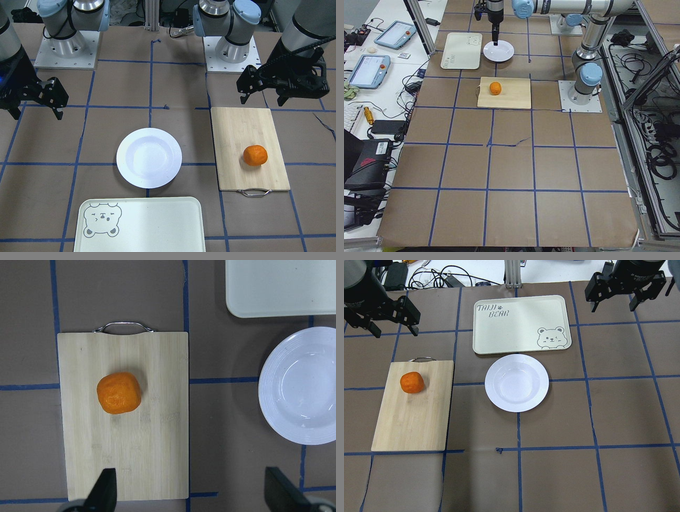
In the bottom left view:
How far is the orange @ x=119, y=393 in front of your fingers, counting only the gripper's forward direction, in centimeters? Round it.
25 centimeters.
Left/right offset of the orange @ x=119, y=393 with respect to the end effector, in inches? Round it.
Left: 4 inches.
